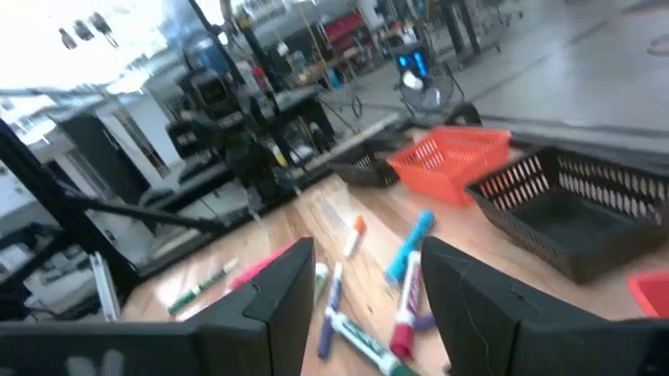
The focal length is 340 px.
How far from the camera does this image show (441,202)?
1.535 ft

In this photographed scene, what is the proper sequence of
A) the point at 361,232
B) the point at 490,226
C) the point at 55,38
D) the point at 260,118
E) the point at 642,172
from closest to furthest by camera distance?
the point at 642,172 < the point at 490,226 < the point at 361,232 < the point at 260,118 < the point at 55,38

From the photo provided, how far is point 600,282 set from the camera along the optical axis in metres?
0.263

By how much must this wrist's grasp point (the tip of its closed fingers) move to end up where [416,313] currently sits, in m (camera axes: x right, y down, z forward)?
(0.066, 0.099, 0.210)

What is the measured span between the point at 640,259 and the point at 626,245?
0.098ft

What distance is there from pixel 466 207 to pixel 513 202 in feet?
0.199

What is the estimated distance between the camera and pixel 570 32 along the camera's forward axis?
353.6 centimetres

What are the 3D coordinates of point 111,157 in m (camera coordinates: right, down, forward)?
(-2.155, -0.306, 3.220)

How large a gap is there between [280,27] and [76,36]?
191.0 cm

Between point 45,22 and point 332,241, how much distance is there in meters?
4.048

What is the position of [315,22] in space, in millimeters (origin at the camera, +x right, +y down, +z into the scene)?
(-230, -1839, 3718)

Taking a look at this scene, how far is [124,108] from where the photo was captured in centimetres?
332.9

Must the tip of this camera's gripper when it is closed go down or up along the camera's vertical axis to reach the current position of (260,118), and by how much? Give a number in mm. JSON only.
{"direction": "up", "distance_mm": 144}

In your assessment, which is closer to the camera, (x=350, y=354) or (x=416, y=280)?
(x=350, y=354)

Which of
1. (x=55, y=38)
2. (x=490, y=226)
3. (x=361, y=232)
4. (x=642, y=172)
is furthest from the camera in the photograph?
(x=55, y=38)

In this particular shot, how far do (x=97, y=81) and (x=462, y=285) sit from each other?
4.090m

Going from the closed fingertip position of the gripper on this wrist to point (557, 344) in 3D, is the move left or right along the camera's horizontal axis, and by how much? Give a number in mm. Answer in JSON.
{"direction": "right", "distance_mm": 22}

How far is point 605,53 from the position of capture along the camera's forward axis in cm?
286.7

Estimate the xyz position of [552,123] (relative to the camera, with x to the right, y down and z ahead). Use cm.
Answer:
(146.9, -44.4, 228.0)

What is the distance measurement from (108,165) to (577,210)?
3.769 meters

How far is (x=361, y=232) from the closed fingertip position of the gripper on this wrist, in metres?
0.391

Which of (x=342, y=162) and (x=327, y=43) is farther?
(x=327, y=43)

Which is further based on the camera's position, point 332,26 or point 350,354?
point 332,26

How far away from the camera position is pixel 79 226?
65.7cm

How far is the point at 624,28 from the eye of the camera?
10.392 feet

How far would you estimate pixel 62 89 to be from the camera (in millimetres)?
3236

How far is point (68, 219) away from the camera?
2.118ft
